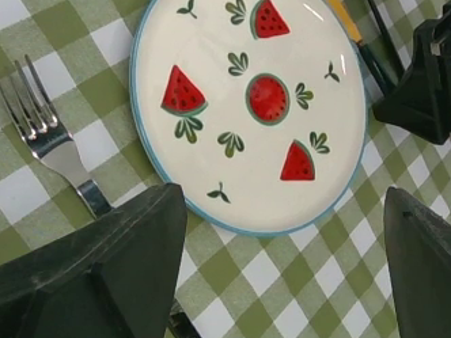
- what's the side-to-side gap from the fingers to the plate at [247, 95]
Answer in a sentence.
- For the fingers to line up with the plate at [247, 95], the hand should shift 1.4 inches to the left.
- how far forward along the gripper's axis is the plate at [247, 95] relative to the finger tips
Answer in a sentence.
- To be level with the plate at [247, 95], the gripper must still advance 7.4 inches.
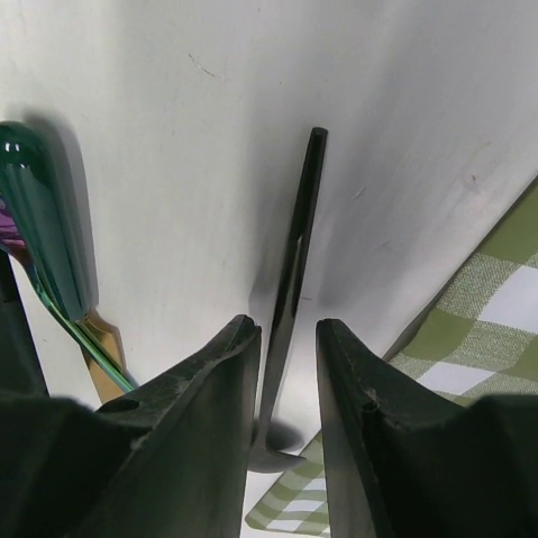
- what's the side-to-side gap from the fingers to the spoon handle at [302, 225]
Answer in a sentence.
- For the fingers to line up with the spoon handle at [302, 225], the hand should shift 0.2 inches to the right.
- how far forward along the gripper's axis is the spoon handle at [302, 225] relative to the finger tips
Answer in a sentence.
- To be level with the spoon handle at [302, 225], the gripper must still advance 0.2 inches.
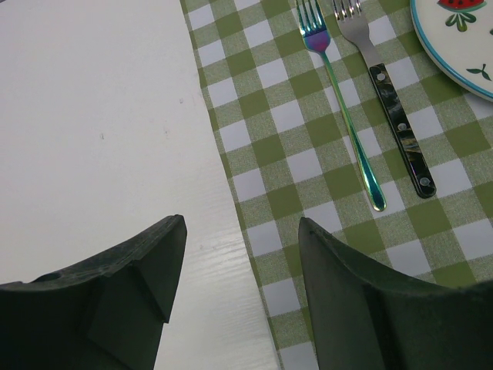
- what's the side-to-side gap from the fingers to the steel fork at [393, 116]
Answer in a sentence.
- For the fingers to line up with the steel fork at [393, 116], the hand should shift 4.6 inches to the right.
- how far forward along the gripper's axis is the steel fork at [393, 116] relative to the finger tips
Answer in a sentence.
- To be level with the steel fork at [393, 116], the gripper must still advance 4.5 inches.
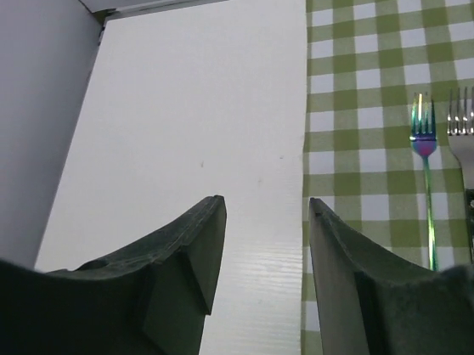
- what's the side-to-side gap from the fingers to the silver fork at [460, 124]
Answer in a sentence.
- For the fingers to line up with the silver fork at [460, 124], the hand should shift 7.1 inches to the right.
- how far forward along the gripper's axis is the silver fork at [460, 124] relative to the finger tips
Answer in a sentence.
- To be level with the silver fork at [460, 124], the gripper must still advance 5.9 inches.
